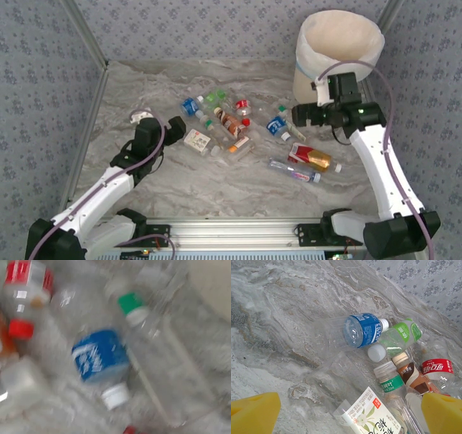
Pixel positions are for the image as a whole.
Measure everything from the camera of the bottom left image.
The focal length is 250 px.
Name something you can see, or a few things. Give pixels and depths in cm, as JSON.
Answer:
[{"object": "blue-label bottle", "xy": [97, 357], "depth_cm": 28.4}]

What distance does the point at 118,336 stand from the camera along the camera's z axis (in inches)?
12.13

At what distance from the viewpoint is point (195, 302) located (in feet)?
1.152

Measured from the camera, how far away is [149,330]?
1.147 ft

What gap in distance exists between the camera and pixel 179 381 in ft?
1.063

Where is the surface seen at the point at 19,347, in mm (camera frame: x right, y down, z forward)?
(-139, 1, 370)

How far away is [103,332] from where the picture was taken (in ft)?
0.972

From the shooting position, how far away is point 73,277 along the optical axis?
0.389m

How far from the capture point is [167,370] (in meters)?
0.331

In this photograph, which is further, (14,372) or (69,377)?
(69,377)

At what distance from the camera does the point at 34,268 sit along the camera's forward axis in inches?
13.21

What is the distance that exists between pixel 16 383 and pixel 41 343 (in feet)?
0.275

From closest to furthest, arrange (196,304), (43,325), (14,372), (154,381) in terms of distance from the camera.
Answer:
1. (14,372)
2. (154,381)
3. (196,304)
4. (43,325)

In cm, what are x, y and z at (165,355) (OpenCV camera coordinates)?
(6.9, 1.1, 33.7)

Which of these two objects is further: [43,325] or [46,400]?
[43,325]

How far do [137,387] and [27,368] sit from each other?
0.142m

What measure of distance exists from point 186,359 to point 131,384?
8.2 centimetres

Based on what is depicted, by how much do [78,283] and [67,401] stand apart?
0.177 metres
